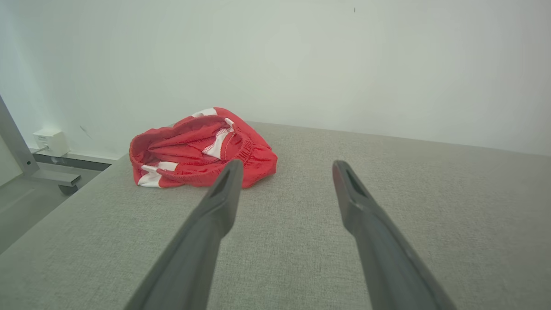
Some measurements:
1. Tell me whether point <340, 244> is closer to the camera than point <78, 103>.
yes
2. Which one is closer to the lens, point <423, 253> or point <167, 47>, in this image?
point <423, 253>
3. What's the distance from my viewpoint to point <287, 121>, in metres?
roughly 0.674 metres
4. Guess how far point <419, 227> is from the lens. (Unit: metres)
roughly 0.252 metres
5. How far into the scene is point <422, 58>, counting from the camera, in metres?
roughly 0.551 metres
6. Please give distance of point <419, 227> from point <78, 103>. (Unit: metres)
roughly 0.978 metres
